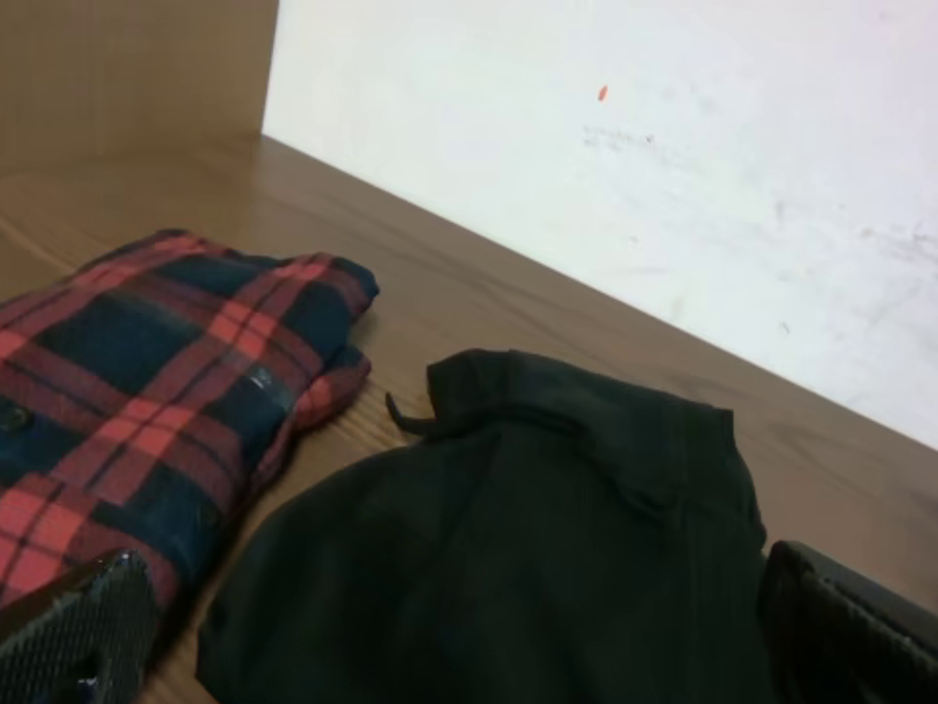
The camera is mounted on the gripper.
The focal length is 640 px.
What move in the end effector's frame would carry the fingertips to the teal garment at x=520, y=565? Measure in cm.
3.1 centimetres right / 11.3 centimetres down / 11.8 centimetres forward
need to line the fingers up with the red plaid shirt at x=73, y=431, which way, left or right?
left
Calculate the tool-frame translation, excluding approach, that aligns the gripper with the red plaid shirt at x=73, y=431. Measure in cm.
13.8 centimetres left / 5.9 centimetres down
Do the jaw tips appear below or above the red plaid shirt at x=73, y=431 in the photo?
below
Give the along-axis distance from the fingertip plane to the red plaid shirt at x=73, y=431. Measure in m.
roughly 0.130 metres
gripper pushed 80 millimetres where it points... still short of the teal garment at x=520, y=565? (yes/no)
yes
